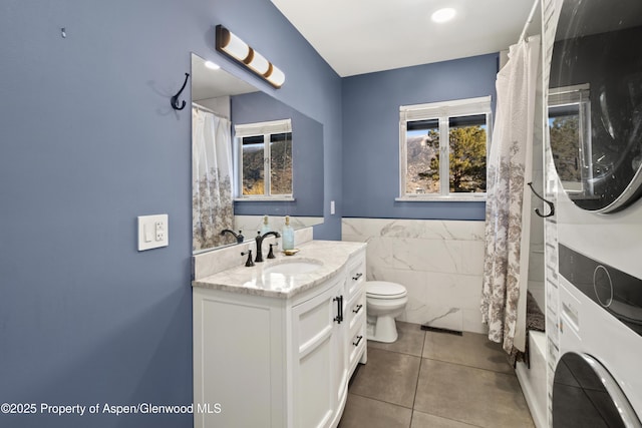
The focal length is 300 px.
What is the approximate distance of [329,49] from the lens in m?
2.56

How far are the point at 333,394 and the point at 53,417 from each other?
3.57 feet

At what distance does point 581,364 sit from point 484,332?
2.21m

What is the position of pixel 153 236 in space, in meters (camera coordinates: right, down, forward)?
(-0.64, 0.09, 1.15)

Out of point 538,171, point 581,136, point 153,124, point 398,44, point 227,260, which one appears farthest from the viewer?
point 398,44

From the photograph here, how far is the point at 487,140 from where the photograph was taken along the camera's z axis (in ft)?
8.90

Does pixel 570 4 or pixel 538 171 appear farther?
pixel 538 171

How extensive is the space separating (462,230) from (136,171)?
258cm

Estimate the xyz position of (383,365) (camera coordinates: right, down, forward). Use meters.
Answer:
(0.46, 1.12, 2.21)

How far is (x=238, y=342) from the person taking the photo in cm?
123

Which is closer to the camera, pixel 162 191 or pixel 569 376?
pixel 569 376

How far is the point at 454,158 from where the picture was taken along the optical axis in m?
2.83

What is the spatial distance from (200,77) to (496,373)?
2611 millimetres

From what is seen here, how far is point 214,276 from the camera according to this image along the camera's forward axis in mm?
1399

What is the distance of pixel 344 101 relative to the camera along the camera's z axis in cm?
317

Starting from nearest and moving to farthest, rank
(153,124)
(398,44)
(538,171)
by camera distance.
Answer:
(153,124) → (538,171) → (398,44)

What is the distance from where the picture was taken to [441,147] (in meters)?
2.87

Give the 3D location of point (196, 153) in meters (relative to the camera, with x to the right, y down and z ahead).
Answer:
(-0.57, -0.28, 1.37)

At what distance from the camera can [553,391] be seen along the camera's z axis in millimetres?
935

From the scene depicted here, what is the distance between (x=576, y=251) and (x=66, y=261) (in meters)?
1.47

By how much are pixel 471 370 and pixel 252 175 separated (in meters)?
2.05

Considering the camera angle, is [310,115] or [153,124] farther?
[310,115]

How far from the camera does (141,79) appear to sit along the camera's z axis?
111cm
